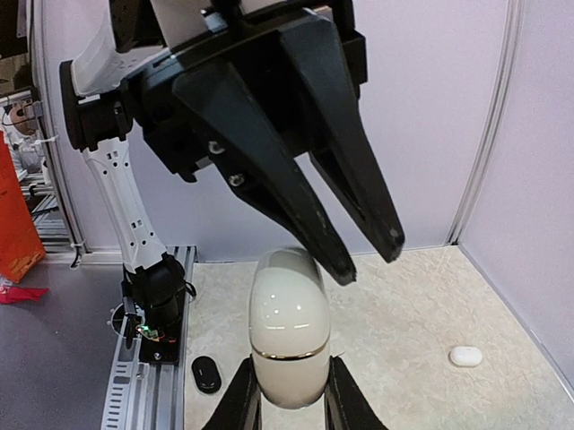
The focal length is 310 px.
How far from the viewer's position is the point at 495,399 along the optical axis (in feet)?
1.260

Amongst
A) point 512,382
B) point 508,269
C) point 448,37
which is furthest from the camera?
point 508,269

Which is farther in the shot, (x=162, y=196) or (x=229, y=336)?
(x=162, y=196)

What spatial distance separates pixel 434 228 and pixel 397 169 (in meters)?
0.250

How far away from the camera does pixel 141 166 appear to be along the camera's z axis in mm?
582

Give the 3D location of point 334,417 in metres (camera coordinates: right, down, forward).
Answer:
(0.013, 0.055, 0.069)

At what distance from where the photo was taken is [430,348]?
0.494m

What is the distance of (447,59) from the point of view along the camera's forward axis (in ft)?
1.813

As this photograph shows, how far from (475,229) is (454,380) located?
467 mm

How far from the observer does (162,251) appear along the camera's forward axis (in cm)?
43.3

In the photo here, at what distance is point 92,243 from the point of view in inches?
25.34

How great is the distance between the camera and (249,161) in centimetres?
8.3

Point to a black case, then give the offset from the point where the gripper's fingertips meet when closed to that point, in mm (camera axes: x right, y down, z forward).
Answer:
[206, 374], offset (-125, 193, 318)

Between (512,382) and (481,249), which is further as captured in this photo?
(481,249)

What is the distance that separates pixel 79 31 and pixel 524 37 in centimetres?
95.7

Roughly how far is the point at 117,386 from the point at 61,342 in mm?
155

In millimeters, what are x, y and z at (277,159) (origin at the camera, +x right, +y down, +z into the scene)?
(-3, -14, 81)

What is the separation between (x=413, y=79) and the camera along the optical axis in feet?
1.870
